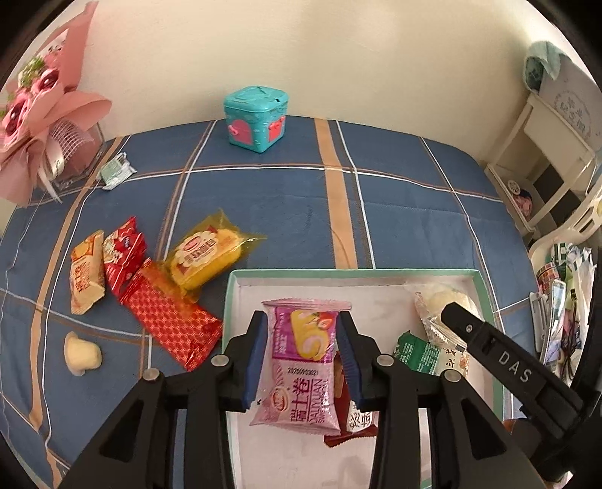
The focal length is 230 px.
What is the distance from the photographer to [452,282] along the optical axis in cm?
24.1

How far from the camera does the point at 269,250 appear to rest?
0.796ft

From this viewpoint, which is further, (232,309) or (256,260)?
(256,260)

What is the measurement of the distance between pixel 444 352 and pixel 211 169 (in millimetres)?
367

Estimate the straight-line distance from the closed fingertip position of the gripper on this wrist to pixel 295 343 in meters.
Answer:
0.024

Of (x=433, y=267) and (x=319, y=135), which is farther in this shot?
(x=319, y=135)

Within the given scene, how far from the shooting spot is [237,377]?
7.1cm

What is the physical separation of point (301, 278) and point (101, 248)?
0.819ft

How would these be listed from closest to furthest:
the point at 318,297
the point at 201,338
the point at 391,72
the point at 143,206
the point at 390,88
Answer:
the point at 201,338 < the point at 318,297 < the point at 143,206 < the point at 391,72 < the point at 390,88

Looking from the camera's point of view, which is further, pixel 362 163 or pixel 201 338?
pixel 362 163

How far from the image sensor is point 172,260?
0.589ft

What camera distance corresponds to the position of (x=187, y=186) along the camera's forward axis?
273 mm

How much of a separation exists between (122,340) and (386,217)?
0.344 m

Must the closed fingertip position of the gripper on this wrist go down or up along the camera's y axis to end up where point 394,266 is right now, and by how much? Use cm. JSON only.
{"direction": "up", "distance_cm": 2.6}

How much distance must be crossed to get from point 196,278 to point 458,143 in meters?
0.618

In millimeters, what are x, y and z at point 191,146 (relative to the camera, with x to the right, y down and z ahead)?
(-180, -186, 319)

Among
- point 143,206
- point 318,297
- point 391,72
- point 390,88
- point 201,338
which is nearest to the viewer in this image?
point 201,338

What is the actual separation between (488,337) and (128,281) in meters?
0.308

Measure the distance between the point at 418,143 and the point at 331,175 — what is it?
0.866ft

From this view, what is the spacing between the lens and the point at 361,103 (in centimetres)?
36.1

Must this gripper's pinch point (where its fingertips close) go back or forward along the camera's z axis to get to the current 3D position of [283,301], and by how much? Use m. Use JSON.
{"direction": "forward", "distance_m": 0.035}

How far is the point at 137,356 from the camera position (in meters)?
0.173

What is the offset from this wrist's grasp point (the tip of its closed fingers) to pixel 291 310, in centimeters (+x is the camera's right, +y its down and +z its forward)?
(-0.5, 0.1, 2.8)

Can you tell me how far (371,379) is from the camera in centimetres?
7.2

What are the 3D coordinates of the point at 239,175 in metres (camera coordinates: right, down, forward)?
(-0.082, -0.112, 0.290)

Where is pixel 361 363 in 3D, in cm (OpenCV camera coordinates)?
(2.3, 4.0, 7.9)

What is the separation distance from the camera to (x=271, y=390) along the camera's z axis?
0.441ft
